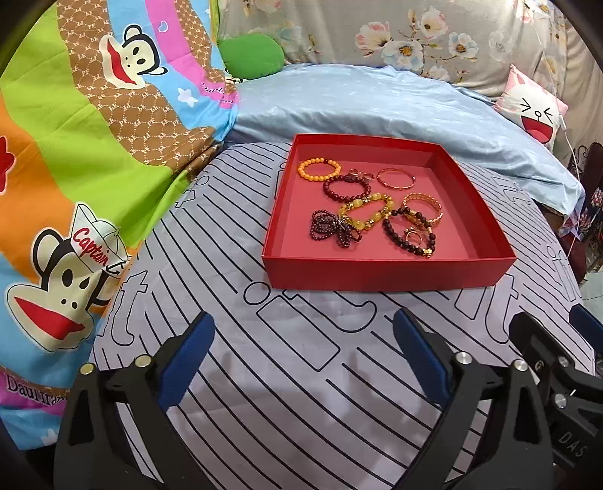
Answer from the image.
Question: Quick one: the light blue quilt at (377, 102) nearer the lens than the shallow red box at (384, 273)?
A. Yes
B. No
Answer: B

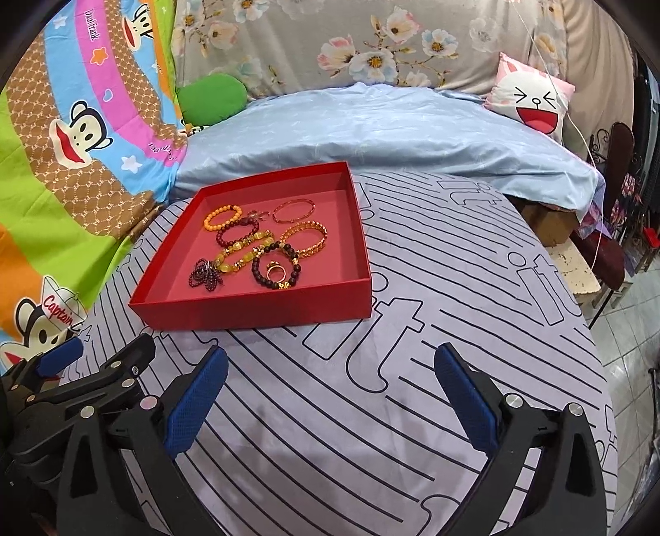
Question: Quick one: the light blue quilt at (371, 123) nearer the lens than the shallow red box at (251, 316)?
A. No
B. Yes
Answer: A

